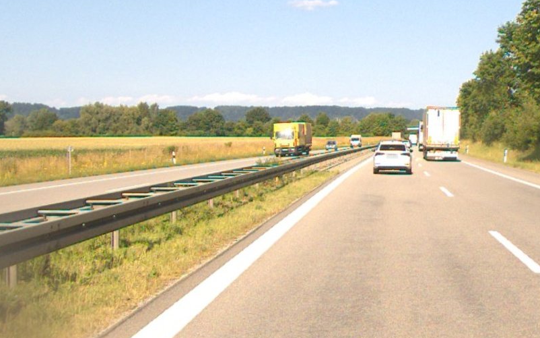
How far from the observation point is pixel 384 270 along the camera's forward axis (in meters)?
12.9

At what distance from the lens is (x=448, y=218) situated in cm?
2141

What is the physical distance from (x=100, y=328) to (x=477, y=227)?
11257 mm

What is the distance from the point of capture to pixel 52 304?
9.73 m

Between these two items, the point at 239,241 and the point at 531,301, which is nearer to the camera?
the point at 531,301

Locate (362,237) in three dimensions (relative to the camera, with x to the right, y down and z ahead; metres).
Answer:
(1.46, 1.03, 17.16)

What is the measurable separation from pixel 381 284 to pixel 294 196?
16.6 m

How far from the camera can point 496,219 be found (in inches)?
825

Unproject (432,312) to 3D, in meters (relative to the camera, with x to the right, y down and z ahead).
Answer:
(1.46, 1.22, 9.69)

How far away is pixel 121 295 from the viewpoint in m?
10.5

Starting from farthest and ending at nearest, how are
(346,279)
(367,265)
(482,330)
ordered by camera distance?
1. (367,265)
2. (346,279)
3. (482,330)

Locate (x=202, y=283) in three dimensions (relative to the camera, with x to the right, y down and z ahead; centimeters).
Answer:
(-69, 113, 1154)

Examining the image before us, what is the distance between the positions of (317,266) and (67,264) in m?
2.94

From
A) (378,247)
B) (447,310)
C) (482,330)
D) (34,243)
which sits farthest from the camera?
(378,247)

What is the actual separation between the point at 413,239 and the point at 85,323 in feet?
28.0

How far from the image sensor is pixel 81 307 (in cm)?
963

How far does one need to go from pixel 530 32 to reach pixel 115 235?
199 ft

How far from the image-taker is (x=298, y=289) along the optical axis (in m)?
11.1

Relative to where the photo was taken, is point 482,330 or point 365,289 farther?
point 365,289

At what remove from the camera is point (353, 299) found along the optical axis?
10535 mm

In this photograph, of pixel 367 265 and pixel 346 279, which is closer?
pixel 346 279

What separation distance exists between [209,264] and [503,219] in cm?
925

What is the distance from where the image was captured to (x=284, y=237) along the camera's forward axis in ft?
57.2
